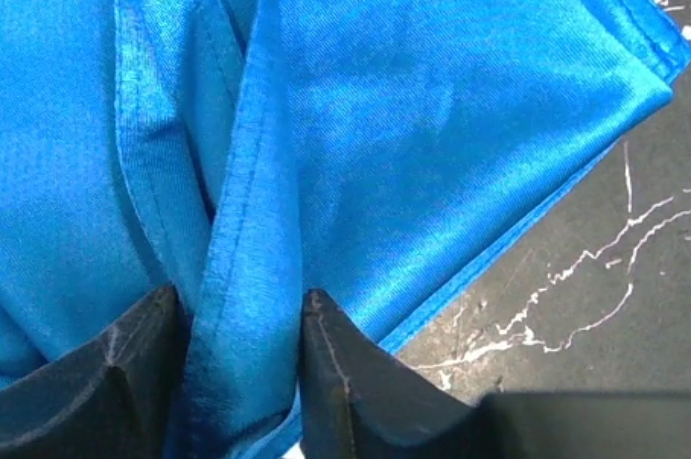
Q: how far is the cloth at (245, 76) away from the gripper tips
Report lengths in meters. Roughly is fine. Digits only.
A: 0.05
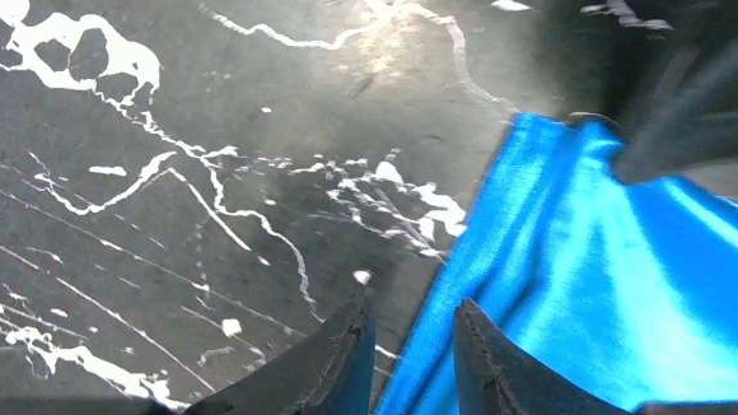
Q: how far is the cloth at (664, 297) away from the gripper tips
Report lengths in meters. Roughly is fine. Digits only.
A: 0.10
